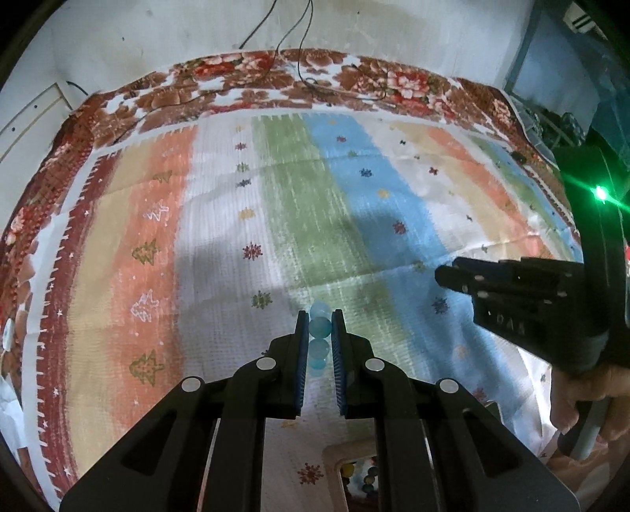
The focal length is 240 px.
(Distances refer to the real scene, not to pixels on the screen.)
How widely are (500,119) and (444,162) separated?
0.772m

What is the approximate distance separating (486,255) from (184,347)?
0.414m

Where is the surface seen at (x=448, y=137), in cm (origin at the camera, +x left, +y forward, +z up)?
(-35.4, 53.5, 33.6)

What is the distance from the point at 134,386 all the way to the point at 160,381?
34 mm

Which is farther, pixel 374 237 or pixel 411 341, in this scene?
pixel 374 237

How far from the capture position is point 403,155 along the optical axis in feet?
1.392

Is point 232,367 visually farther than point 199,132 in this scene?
No

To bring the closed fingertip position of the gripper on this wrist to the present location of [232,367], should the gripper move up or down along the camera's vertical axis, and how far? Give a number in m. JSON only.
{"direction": "down", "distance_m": 0.062}

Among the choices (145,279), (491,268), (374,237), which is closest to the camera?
(491,268)

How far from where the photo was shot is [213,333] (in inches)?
8.18

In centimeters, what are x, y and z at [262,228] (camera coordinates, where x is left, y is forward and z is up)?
(6.8, 28.4, 3.8)

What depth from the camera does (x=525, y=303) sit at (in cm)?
8.8

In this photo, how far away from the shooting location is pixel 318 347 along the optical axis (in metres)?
0.114

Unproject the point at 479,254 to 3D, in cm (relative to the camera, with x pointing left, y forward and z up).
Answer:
(-24.2, 30.9, 0.8)

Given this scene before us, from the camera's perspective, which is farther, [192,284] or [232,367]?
[192,284]

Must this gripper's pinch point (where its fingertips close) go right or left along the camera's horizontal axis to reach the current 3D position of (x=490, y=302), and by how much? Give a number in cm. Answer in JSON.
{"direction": "right", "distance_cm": 9.2}

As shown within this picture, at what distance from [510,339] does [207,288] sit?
256 millimetres

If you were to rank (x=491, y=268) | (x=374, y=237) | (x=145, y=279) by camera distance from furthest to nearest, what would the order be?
(x=374, y=237), (x=145, y=279), (x=491, y=268)

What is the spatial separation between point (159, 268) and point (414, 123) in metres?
0.652

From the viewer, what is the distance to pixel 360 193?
337mm

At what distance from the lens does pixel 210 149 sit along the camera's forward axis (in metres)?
0.363

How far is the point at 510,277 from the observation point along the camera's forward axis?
0.470 feet

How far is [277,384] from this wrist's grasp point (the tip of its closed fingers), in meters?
0.061

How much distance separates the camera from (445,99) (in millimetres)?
692

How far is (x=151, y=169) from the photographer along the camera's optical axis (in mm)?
324

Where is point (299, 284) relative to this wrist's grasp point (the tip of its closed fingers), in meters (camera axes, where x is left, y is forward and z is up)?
(0.020, 0.120, 0.010)

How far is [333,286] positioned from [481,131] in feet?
2.947
